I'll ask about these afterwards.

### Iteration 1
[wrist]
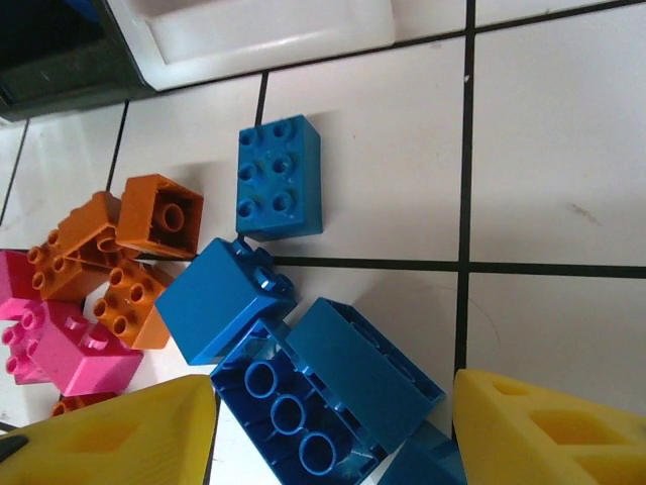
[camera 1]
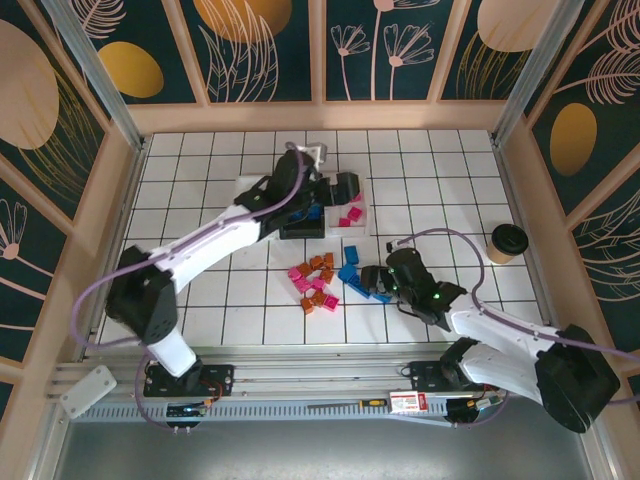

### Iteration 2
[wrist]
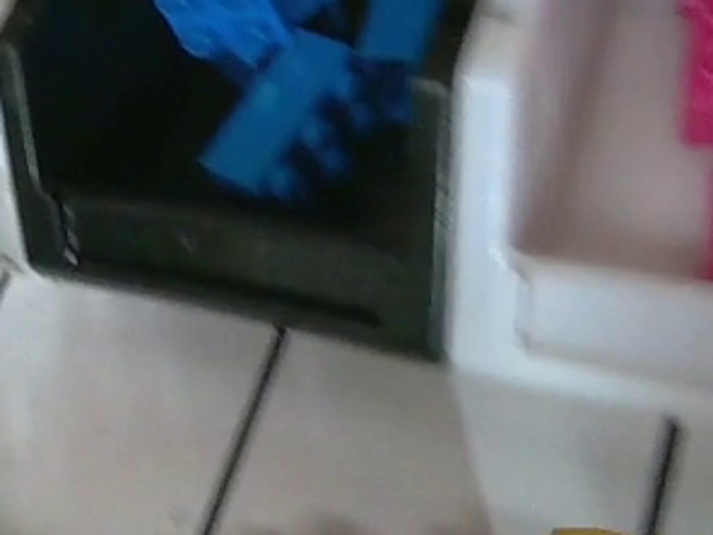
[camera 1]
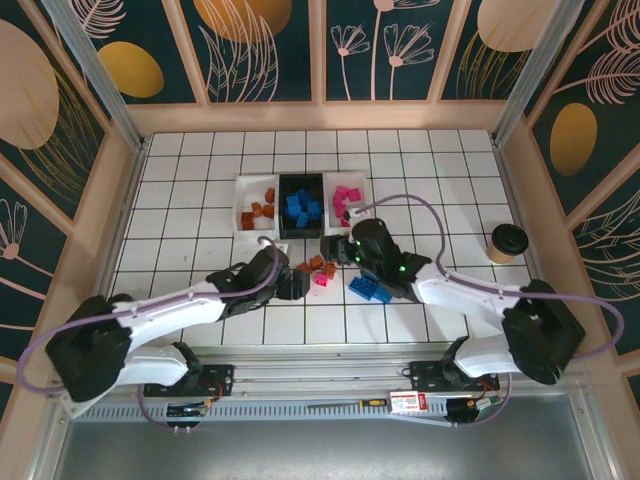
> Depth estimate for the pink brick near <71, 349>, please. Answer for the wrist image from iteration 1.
Around 6.7 inches
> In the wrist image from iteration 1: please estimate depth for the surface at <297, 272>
Around 6.8 inches
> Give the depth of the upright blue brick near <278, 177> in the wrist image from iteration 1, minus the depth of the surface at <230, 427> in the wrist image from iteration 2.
-3.6 inches
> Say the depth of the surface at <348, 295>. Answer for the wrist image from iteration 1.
Around 6.3 inches
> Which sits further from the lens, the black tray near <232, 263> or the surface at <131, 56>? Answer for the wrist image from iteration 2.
The surface at <131, 56>
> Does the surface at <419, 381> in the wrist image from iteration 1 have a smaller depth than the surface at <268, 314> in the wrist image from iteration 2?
Yes
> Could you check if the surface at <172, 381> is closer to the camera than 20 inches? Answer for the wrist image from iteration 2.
Yes
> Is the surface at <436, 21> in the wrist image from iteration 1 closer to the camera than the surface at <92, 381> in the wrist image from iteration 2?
Yes
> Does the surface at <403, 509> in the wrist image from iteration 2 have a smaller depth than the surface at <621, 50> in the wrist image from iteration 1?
No
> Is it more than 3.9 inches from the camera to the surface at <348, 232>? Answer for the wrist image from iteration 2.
Yes
